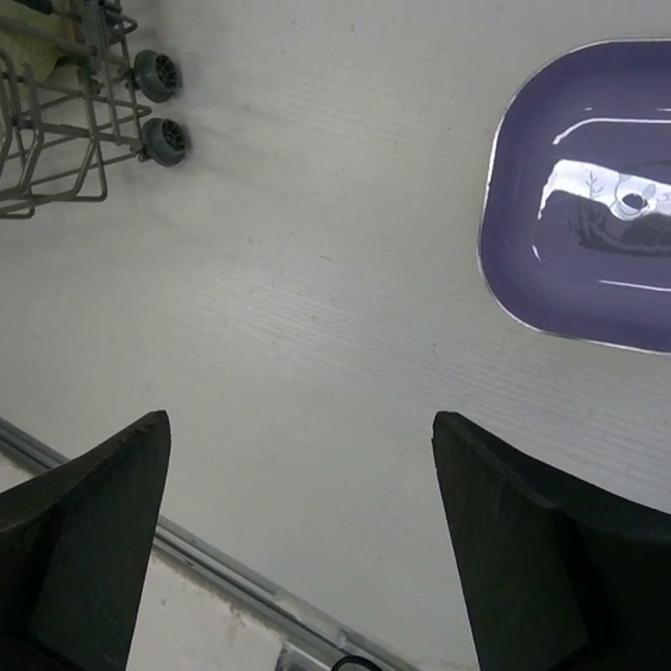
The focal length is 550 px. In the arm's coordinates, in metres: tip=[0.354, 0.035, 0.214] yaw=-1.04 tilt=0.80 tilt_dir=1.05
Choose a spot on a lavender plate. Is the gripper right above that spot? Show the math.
Lavender plate: at (614, 231)
Going straight down, the gripper lands at: (464, 322)
Offset right in the image ≈ 0.080 m
Offset up in the image ≈ 0.056 m
Image right, in the arm's axes = (cos(yaw), sin(yaw)) = (cos(-1.04), sin(-1.04)) = (0.506, -0.862)
Image up, in the arm's axes = (-sin(yaw), cos(yaw)) = (0.862, 0.506)
Move = offset right × image right + offset up × image up = 0.080 × (0.506, -0.862) + 0.056 × (0.862, 0.506) = (0.089, -0.041) m
Target = tip + move = (0.354, 0.035) + (0.089, -0.041) = (0.443, -0.006) m
Distance to move = √(0.089² + (-0.041)²) = 0.098 m
Lined up (within 0.02 m)? 0.098 ≥ 0.02, so no
